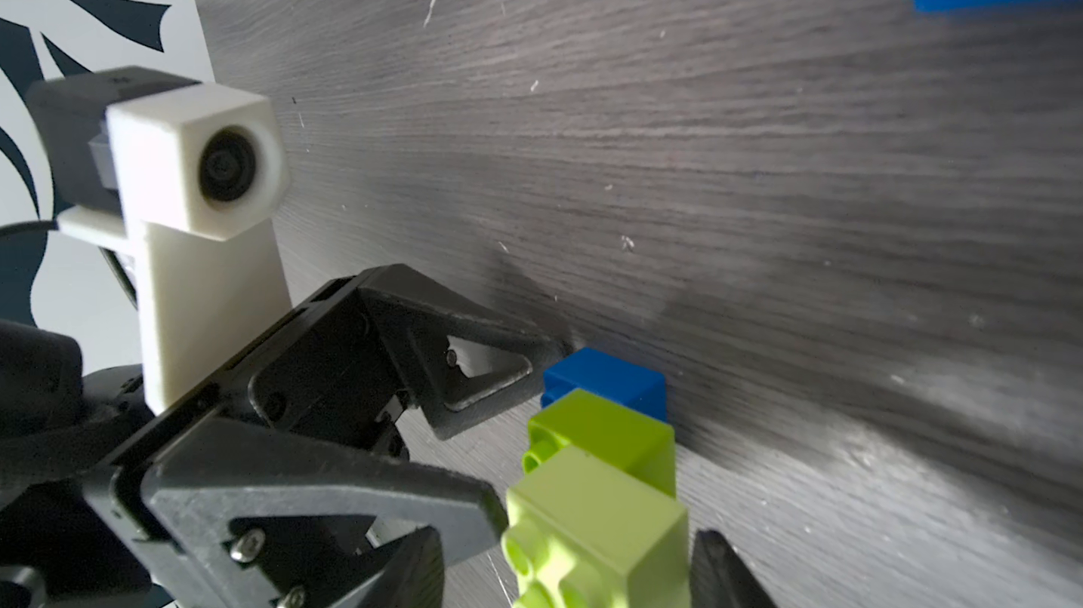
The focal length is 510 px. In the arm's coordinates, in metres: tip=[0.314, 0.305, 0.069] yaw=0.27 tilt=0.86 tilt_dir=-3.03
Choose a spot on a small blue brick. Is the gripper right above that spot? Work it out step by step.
Small blue brick: at (590, 369)
Where the gripper would land: (583, 554)
Error right in the image ≈ -0.043 m
Error up in the image ≈ 0.002 m
Image right, in the arm's axes = (cos(yaw), sin(yaw)) = (cos(0.27), sin(0.27)) = (0.964, 0.267)
Image up, in the arm's axes = (-sin(yaw), cos(yaw)) = (-0.267, 0.964)
Move = error right * image right + error up * image up = -0.043 * (0.964, 0.267) + 0.002 * (-0.267, 0.964) = (-0.042, -0.010) m
Target = tip + move = (0.314, 0.305) + (-0.042, -0.010) = (0.272, 0.295) m
Distance to move = sqrt((-0.042)^2 + (-0.010)^2) = 0.043 m
Lined up (within 0.02 m)? 0.043 >= 0.02, so no
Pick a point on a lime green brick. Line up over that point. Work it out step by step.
Lime green brick: at (585, 422)
Where the gripper would land: (583, 554)
Error right in the image ≈ -0.025 m
Error up in the image ≈ 0.004 m
Image right, in the arm's axes = (cos(yaw), sin(yaw)) = (cos(0.27), sin(0.27)) = (0.964, 0.267)
Image up, in the arm's axes = (-sin(yaw), cos(yaw)) = (-0.267, 0.964)
Move = error right * image right + error up * image up = -0.025 * (0.964, 0.267) + 0.004 * (-0.267, 0.964) = (-0.025, -0.003) m
Target = tip + move = (0.314, 0.305) + (-0.025, -0.003) = (0.289, 0.302) m
Distance to move = sqrt((-0.025)^2 + (-0.003)^2) = 0.025 m
Lined up to begin with (within 0.02 m)? 0.025 >= 0.02, so no
